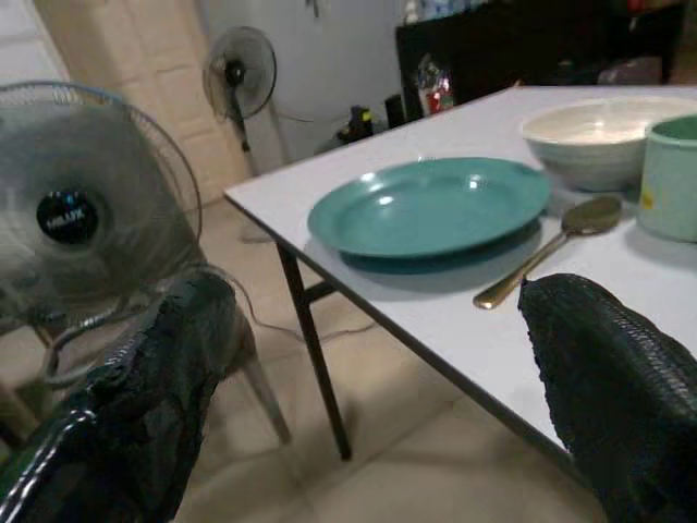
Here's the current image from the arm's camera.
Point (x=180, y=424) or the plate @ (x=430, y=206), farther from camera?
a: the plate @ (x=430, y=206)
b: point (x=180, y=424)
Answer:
a: the plate @ (x=430, y=206)
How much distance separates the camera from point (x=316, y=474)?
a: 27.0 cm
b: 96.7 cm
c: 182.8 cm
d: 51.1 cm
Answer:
b: 96.7 cm
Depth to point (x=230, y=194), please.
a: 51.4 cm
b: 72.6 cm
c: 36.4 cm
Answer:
b: 72.6 cm
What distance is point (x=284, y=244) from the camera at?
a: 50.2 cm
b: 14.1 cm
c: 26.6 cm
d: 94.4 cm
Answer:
a: 50.2 cm
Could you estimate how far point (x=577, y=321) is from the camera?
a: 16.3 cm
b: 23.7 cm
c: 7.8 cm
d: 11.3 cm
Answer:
c: 7.8 cm
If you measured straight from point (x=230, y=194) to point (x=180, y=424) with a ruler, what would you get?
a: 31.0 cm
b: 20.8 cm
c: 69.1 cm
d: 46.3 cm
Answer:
c: 69.1 cm
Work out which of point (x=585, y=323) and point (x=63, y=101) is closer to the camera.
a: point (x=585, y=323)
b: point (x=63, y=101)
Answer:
a: point (x=585, y=323)
